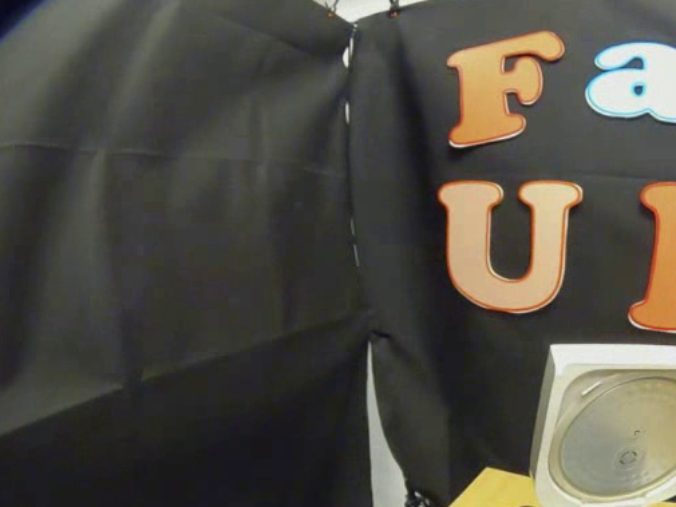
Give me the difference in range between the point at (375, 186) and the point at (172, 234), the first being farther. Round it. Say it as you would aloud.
Thirteen inches
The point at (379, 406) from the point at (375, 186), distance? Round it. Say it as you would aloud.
Twenty-five inches
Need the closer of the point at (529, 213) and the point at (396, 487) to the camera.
The point at (529, 213)
